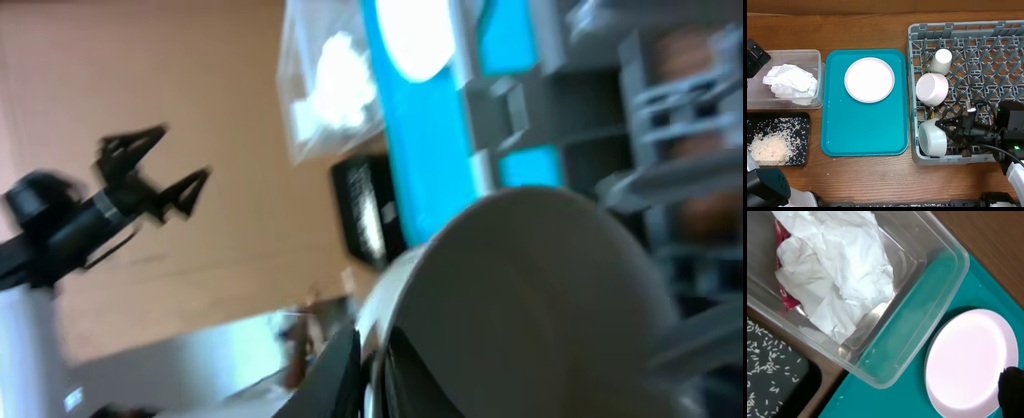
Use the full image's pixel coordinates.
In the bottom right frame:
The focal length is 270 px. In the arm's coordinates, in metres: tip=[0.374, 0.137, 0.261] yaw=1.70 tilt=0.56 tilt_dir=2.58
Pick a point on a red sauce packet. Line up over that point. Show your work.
Red sauce packet: at (785, 294)
Going straight down, the gripper lands at: (800, 305)
Gap right in the picture ≈ -0.016 m
Gap up in the picture ≈ 0.011 m
Picture right, in the arm's axes = (cos(yaw), sin(yaw)) = (cos(1.70), sin(1.70)) = (-0.129, 0.992)
Picture up, in the arm's axes = (-sin(yaw), cos(yaw)) = (-0.992, -0.129)
Move = gap right × picture right + gap up × picture up = -0.016 × (-0.129, 0.992) + 0.011 × (-0.992, -0.129) = (-0.009, -0.017) m
New position = tip + move = (0.374, 0.137) + (-0.009, -0.017) = (0.365, 0.120) m
Length of the move = √((-0.009)² + (-0.017)²) = 0.019 m
Lined up before moving (within 0.02 m)? 0.019 < 0.02, so yes
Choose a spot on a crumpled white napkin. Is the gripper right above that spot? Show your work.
Crumpled white napkin: at (835, 253)
Going straight down, the gripper lands at: (800, 305)
Gap right in the picture ≈ 0.039 m
Gap up in the picture ≈ 0.058 m
Picture right, in the arm's axes = (cos(yaw), sin(yaw)) = (cos(1.70), sin(1.70)) = (-0.129, 0.992)
Picture up, in the arm's axes = (-sin(yaw), cos(yaw)) = (-0.992, -0.129)
Move = gap right × picture right + gap up × picture up = 0.039 × (-0.129, 0.992) + 0.058 × (-0.992, -0.129) = (-0.063, 0.031) m
New position = tip + move = (0.374, 0.137) + (-0.063, 0.031) = (0.311, 0.168) m
Length of the move = √((-0.063)² + 0.031²) = 0.070 m
Lined up (within 0.02 m)? 0.070 ≥ 0.02, so no
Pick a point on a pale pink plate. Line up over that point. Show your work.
Pale pink plate: at (971, 364)
Going straight down, the gripper lands at: (800, 305)
Gap right in the picture ≈ 0.283 m
Gap up in the picture ≈ -0.114 m
Picture right, in the arm's axes = (cos(yaw), sin(yaw)) = (cos(1.70), sin(1.70)) = (-0.129, 0.992)
Picture up, in the arm's axes = (-sin(yaw), cos(yaw)) = (-0.992, -0.129)
Move = gap right × picture right + gap up × picture up = 0.283 × (-0.129, 0.992) + (-0.114) × (-0.992, -0.129) = (0.077, 0.295) m
New position = tip + move = (0.374, 0.137) + (0.077, 0.295) = (0.451, 0.432) m
Length of the move = √(0.077² + 0.295²) = 0.305 m
Lined up before moving (within 0.02 m)? 0.305 ≥ 0.02, so no
